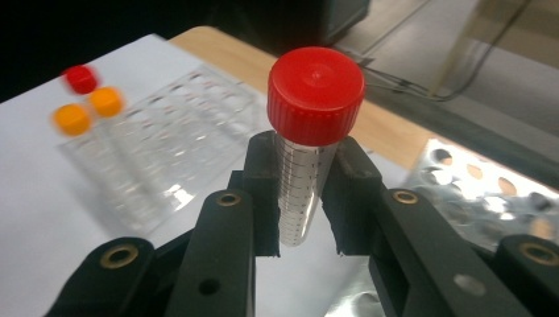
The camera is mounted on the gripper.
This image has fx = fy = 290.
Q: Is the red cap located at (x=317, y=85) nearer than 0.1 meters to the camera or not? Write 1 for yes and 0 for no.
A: 1
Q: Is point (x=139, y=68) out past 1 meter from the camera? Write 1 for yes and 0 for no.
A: 0
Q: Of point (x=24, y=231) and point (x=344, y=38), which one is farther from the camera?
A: Point (x=344, y=38) is farther.
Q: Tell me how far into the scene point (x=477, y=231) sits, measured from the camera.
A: Around 0.193 meters.
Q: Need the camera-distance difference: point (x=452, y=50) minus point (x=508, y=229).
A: Point (x=452, y=50) is farther by 1.125 meters.
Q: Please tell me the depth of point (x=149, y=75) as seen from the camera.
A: That's 0.406 meters.
